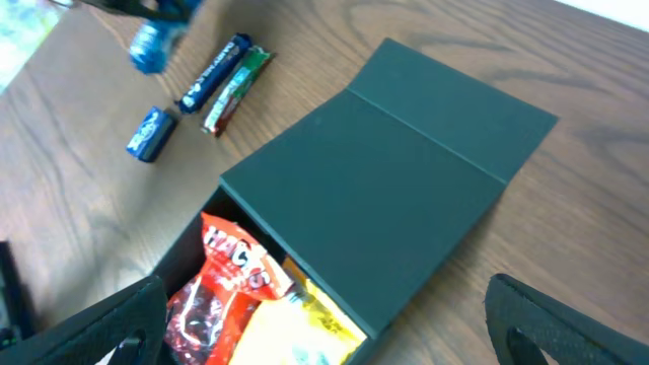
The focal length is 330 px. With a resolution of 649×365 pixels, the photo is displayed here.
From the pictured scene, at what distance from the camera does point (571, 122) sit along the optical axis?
294 millimetres

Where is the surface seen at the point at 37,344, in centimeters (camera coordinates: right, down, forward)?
(-5.3, 3.0, 6.1)

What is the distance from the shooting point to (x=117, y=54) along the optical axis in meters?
0.59

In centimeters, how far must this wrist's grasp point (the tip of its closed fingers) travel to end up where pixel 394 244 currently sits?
19.4

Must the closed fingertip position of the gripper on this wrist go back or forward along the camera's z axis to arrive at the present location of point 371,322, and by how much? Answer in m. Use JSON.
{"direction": "forward", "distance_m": 0.147}

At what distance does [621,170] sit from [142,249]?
52.9 centimetres

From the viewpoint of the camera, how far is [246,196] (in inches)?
12.24

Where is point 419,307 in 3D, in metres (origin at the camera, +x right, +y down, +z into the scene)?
(0.089, 0.116, 0.299)

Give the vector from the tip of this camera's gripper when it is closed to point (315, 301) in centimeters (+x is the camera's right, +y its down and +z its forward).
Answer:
(-0.5, 7.5, 20.3)

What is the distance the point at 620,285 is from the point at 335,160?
0.829ft

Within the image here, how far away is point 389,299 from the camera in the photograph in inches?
9.88

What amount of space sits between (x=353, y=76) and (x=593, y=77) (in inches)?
9.15

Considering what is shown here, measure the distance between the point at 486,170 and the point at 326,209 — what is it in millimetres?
155

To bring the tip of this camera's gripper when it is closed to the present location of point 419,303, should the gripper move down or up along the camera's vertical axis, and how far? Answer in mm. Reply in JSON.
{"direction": "down", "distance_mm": 78}

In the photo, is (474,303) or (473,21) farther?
(473,21)

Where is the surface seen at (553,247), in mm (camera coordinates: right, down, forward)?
(195, 56, 274)

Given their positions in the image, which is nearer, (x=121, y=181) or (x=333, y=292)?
(x=333, y=292)

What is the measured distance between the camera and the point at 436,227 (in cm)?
28.5

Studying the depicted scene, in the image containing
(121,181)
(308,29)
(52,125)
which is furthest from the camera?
(52,125)

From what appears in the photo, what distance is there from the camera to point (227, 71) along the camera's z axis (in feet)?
1.52

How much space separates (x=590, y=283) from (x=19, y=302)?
0.72m

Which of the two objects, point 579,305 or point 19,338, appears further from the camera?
point 19,338

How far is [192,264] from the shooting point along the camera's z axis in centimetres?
36.4

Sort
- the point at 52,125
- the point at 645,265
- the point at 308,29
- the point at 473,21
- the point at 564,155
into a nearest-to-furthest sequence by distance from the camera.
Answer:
the point at 645,265 < the point at 564,155 < the point at 473,21 < the point at 308,29 < the point at 52,125

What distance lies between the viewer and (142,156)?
465mm

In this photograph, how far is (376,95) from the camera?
374mm

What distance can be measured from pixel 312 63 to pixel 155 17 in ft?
0.63
